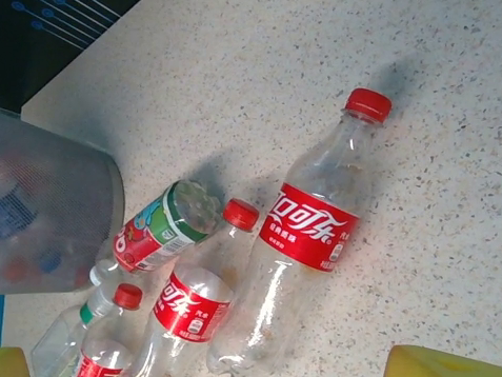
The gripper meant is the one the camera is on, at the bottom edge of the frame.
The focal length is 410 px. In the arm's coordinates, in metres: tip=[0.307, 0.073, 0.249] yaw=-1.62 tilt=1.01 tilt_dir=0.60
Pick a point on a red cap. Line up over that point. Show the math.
Red cap: pixel (367, 102)
Spot straight below the gripper: (468, 343)
Error right in the picture: about -0.023 m
Error up in the picture: about 0.160 m
Picture right, in the arm's axes = (cos(yaw), sin(yaw)) = (cos(-1.62), sin(-1.62)) = (-0.049, -0.999)
Picture up, in the arm's axes = (-sin(yaw), cos(yaw)) = (0.999, -0.049)
Move = error right * picture right + error up * picture up = -0.023 * (-0.049, -0.999) + 0.160 * (0.999, -0.049) = (0.161, 0.015) m
Goal = tip + move = (0.307, 0.073) + (0.161, 0.015) = (0.468, 0.088) m
Length of the move = sqrt(0.161^2 + 0.015^2) = 0.162 m
Lined up before the move (within 0.02 m)? 0.162 >= 0.02, so no
